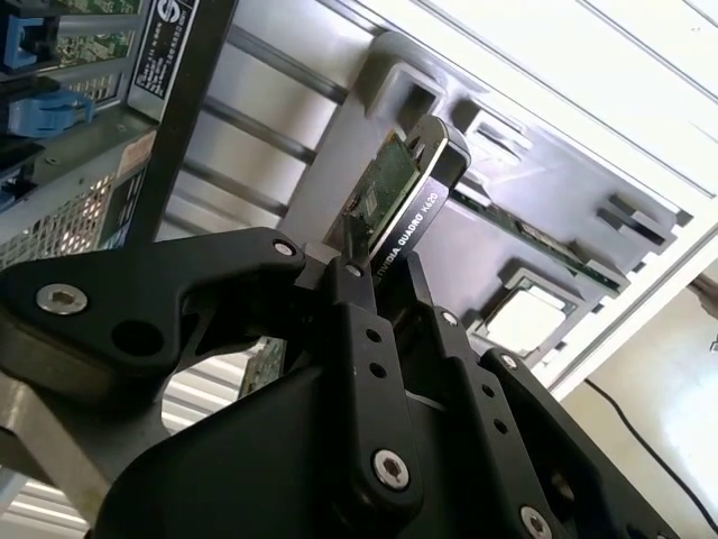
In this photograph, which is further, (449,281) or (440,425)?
(449,281)

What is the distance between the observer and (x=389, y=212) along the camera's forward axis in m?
0.133

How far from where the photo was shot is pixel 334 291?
0.103 m

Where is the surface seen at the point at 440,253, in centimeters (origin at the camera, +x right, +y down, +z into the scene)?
(5.3, -1.0, 28.6)

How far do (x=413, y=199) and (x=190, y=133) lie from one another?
16.1 centimetres

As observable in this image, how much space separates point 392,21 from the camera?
8.89 inches

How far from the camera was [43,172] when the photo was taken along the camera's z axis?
0.142 metres

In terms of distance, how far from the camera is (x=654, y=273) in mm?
301

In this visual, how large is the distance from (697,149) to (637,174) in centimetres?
3.4

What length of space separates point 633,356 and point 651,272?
1.441 m

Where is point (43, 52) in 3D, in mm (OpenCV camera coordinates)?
(-78, -54, 109)

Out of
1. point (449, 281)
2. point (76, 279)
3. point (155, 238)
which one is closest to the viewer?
point (76, 279)

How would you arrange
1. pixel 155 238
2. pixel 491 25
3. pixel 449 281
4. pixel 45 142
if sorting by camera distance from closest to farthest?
pixel 45 142, pixel 491 25, pixel 155 238, pixel 449 281

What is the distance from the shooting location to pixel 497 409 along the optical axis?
86 mm

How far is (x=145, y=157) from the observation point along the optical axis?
0.234 meters

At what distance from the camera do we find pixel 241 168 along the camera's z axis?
0.868 ft

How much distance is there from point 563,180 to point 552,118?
3.6 cm

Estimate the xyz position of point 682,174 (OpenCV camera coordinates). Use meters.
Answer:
(0.197, -0.057, 0.266)

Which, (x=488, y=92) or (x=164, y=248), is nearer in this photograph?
(x=164, y=248)

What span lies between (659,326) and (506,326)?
1448mm

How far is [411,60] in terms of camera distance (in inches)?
9.05
